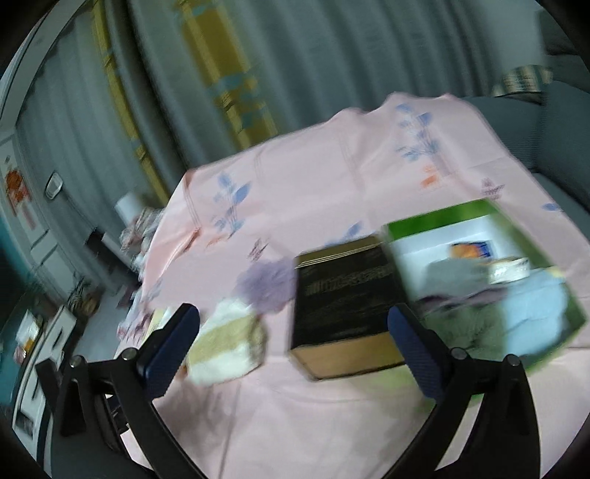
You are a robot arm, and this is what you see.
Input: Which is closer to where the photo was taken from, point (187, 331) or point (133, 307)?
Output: point (187, 331)
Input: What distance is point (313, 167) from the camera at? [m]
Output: approximately 0.574 m
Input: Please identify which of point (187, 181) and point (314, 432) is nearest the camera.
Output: point (314, 432)
